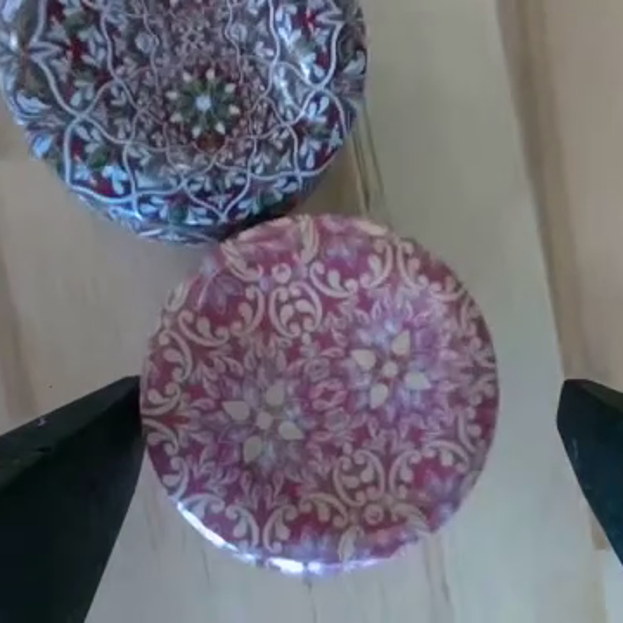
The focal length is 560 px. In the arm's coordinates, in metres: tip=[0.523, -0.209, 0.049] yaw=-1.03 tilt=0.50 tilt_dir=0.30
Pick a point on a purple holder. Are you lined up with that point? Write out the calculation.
Purple holder: pixel (321, 395)
Going straight down, the gripper lands at: (357, 414)
Offset right in the image ≈ -0.010 m
Offset up in the image ≈ 0.003 m
Image right, in the arm's axes = (cos(yaw), sin(yaw)) = (cos(-1.03), sin(-1.03)) = (0.515, -0.857)
Image up, in the arm's axes = (-sin(yaw), cos(yaw)) = (0.857, 0.515)
Move = offset right · image right + offset up · image up = -0.010 · (0.515, -0.857) + 0.003 · (0.857, 0.515) = (-0.003, 0.010) m
Target = tip + move = (0.523, -0.209) + (-0.003, 0.010) = (0.520, -0.199) m
Length of the move = √((-0.003)² + 0.010²) = 0.010 m
Lined up (within 0.02 m)? 0.010 < 0.02, so yes
